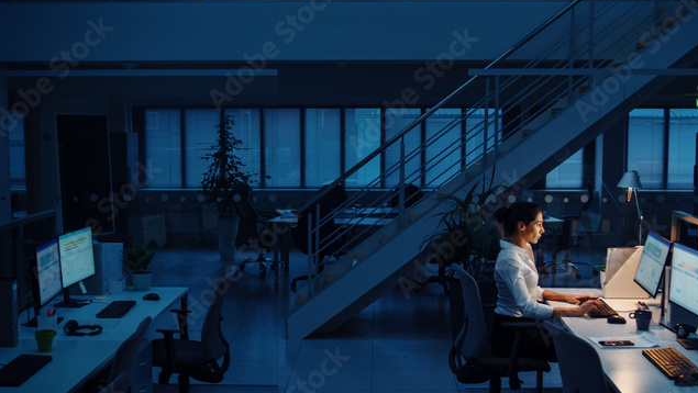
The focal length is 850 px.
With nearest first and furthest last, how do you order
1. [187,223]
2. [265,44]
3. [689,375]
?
[689,375], [187,223], [265,44]

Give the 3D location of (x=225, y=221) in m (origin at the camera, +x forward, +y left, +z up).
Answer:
(6.36, 0.93, -0.19)

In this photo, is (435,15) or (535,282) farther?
(435,15)

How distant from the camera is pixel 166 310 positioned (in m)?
4.98

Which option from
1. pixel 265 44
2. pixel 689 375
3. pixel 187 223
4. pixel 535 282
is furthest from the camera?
pixel 265 44

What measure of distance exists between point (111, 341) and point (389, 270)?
297cm

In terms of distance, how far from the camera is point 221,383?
17.9 feet

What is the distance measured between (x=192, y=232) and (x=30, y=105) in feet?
8.01

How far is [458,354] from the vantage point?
4.50m

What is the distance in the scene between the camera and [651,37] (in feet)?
23.2

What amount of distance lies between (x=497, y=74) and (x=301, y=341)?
101 inches

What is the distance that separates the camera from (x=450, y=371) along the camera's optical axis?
229 inches

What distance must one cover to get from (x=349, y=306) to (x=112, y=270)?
215cm

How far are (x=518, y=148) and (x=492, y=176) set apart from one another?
38 cm

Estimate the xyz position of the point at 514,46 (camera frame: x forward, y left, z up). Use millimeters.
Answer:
(7060, -1375, 1243)

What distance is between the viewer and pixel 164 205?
5994 millimetres

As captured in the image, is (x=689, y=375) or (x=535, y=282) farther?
(x=535, y=282)

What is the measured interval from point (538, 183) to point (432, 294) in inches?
149

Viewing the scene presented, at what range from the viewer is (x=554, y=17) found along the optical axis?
6959 mm

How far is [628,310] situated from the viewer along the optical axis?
4.77 metres

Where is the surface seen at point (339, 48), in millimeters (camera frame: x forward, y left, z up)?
(7240, 85, 1260)

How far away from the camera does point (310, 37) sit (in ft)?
23.7

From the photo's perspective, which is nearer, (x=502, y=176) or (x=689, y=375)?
(x=689, y=375)
